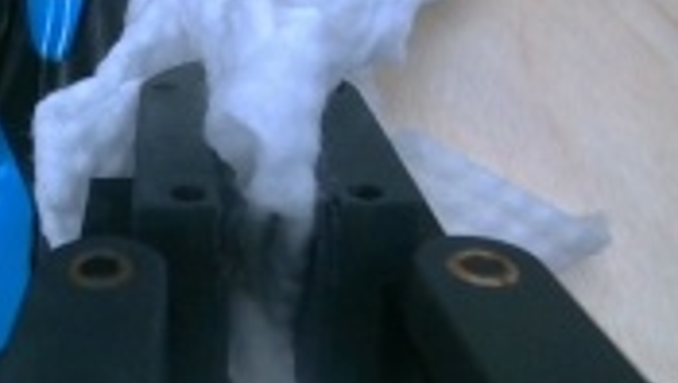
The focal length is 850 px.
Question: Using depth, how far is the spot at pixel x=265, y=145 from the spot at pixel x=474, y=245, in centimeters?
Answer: Looks like 1.9 cm.

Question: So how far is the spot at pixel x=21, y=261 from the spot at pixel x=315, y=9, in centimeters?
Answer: That's roughly 4.3 cm.

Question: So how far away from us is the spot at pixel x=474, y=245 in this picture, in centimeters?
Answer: It's roughly 7.3 cm from the lens.

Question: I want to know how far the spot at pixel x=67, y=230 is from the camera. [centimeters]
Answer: The depth is 8.7 cm.

